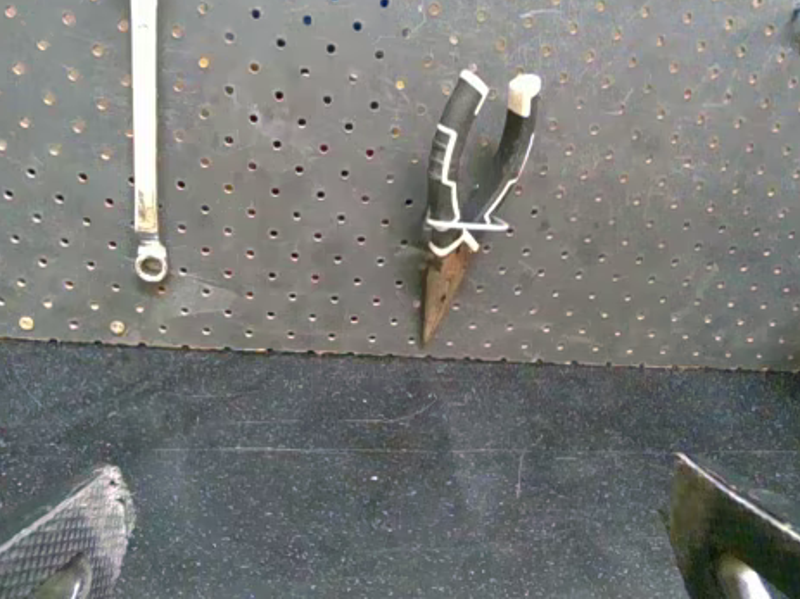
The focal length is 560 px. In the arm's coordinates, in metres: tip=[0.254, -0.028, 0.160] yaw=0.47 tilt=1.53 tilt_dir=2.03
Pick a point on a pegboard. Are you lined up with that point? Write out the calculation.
Pegboard: at (673, 187)
Going straight down, the gripper lands: below the image
Error right in the image ~ 0.168 m
Error up in the image ~ 0.278 m
Image right, in the arm's axes = (cos(yaw), sin(yaw)) = (cos(0.47), sin(0.47)) = (0.892, 0.453)
Image up, in the arm's axes = (-sin(yaw), cos(yaw)) = (-0.453, 0.892)
Move = error right * image right + error up * image up = 0.168 * (0.892, 0.453) + 0.278 * (-0.453, 0.892) = (0.024, 0.324) m
Goal = tip + move = (0.254, -0.028) + (0.024, 0.324) = (0.278, 0.296) m
Length of the move = sqrt(0.024**2 + 0.324**2) = 0.325 m
Lined up (within 0.02 m)? 0.325 >= 0.02, so no
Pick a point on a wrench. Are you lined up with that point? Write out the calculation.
Wrench: at (147, 125)
Going straight down, the gripper lands: below the image
Error right in the image ~ -0.139 m
Error up in the image ~ 0.226 m
Image right, in the arm's axes = (cos(yaw), sin(yaw)) = (cos(0.47), sin(0.47)) = (0.892, 0.453)
Image up, in the arm's axes = (-sin(yaw), cos(yaw)) = (-0.453, 0.892)
Move = error right * image right + error up * image up = -0.139 * (0.892, 0.453) + 0.226 * (-0.453, 0.892) = (-0.226, 0.139) m
Goal = tip + move = (0.254, -0.028) + (-0.226, 0.139) = (0.028, 0.111) m
Length of the move = sqrt((-0.226)**2 + 0.139**2) = 0.265 m
Lined up (within 0.02 m)? 0.265 >= 0.02, so no
